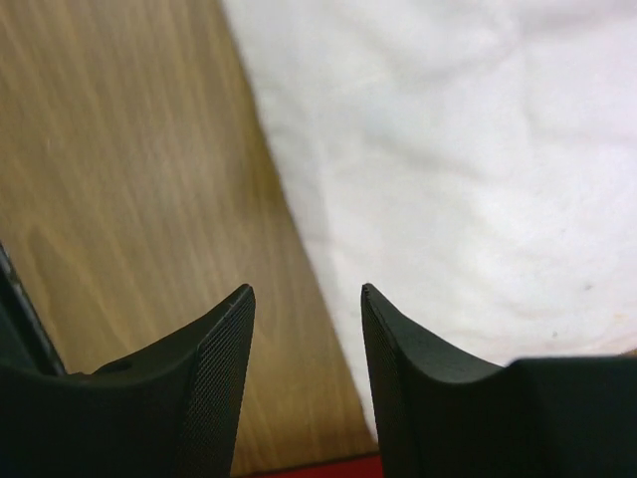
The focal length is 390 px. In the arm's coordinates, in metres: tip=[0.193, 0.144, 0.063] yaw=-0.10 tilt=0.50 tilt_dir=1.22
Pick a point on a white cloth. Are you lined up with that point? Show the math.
White cloth: pixel (452, 138)
Where the gripper would land: (294, 240)
Offset right in the image ~ 0.077 m
Offset up in the image ~ 0.048 m
Image right, in the arm's axes = (cos(yaw), sin(yaw)) = (cos(-0.10), sin(-0.10)) = (0.995, -0.100)
Image up, in the arm's axes = (-sin(yaw), cos(yaw)) = (0.100, 0.995)
Move = offset right * image right + offset up * image up = 0.077 * (0.995, -0.100) + 0.048 * (0.100, 0.995) = (0.081, 0.040) m
Target = tip + move = (0.193, 0.144) + (0.081, 0.040) = (0.274, 0.184) m
Length of the move = sqrt(0.081**2 + 0.040**2) = 0.090 m
Lined up (within 0.02 m)? 0.090 >= 0.02, so no
